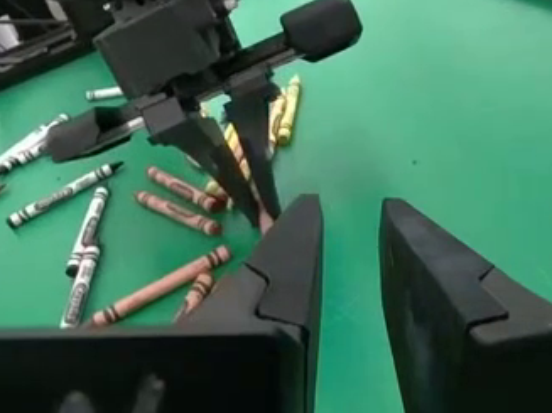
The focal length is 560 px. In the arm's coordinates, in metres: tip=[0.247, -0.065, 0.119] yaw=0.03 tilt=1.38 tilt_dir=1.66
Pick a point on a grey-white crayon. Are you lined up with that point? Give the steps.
Grey-white crayon: pixel (86, 238)
Going straight down, the gripper lands: below the image
Offset right in the image ≈ -0.196 m
Offset up in the image ≈ 0.187 m
Image right, in the arm's axes = (cos(yaw), sin(yaw)) = (cos(0.03), sin(0.03)) = (1.000, 0.030)
Image up, in the arm's axes = (-sin(yaw), cos(yaw)) = (-0.030, 1.000)
Move = offset right × image right + offset up × image up = -0.196 × (1.000, 0.030) + 0.187 × (-0.030, 1.000) = (-0.202, 0.181) m
Target = tip + move = (0.247, -0.065) + (-0.202, 0.181) = (0.045, 0.116) m
Length of the move = √((-0.202)² + 0.181²) = 0.271 m
Lined up (within 0.02 m)? 0.271 ≥ 0.02, so no
